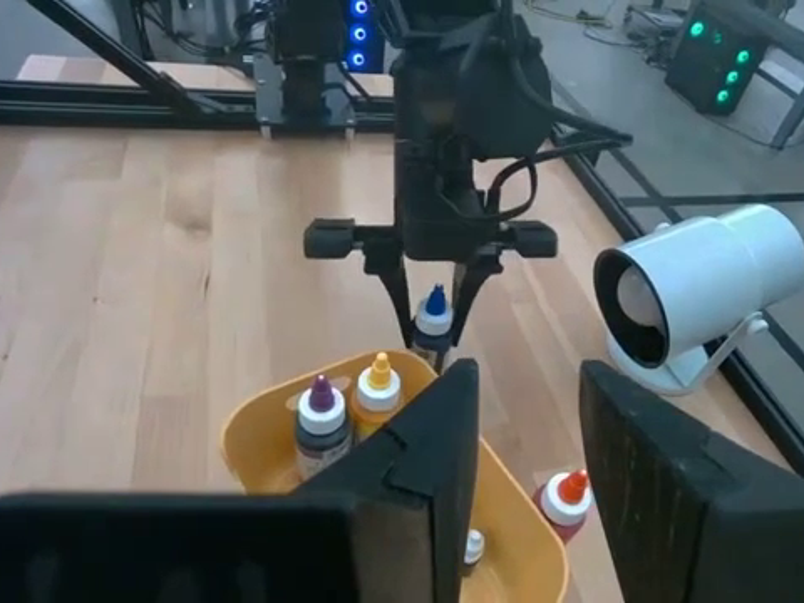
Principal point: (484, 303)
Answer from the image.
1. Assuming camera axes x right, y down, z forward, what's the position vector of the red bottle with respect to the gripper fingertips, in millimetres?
(37, 97, 212)
